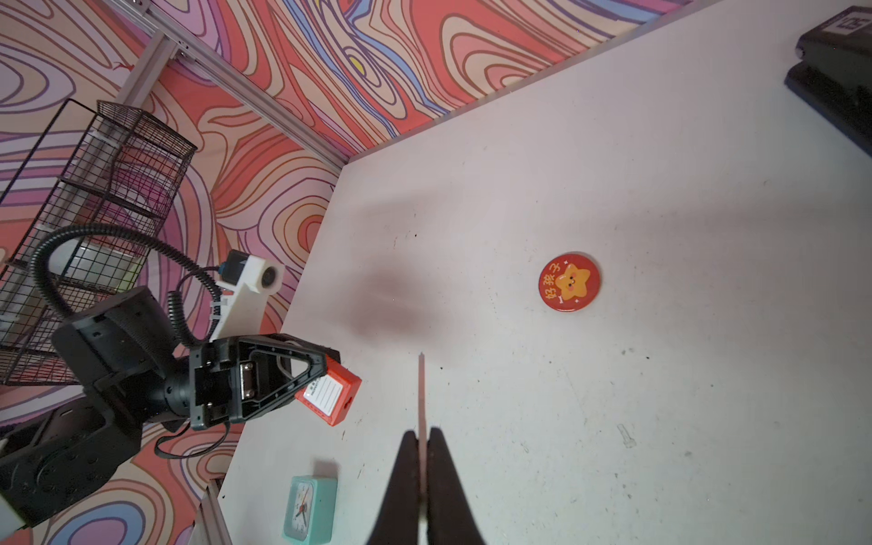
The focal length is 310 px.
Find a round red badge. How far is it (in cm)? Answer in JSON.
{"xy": [570, 280], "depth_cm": 26.2}
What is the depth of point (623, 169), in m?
0.272
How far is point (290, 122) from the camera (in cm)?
70.2
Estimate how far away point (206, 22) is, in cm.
54.2
